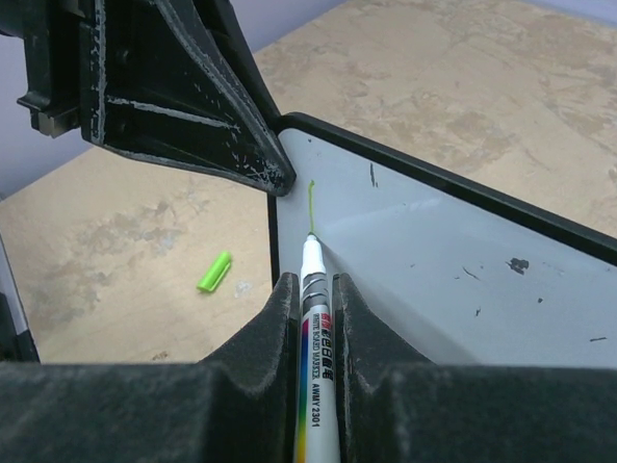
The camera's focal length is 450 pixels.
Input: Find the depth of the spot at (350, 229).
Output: Depth: 0.189 m.
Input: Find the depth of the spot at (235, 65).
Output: Depth: 0.186 m.
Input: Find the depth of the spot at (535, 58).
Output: Depth: 0.510 m.
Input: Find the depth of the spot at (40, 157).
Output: Depth: 0.597 m.
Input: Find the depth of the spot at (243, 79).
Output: Depth: 0.187 m.
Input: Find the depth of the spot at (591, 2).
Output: Depth: 0.549 m.
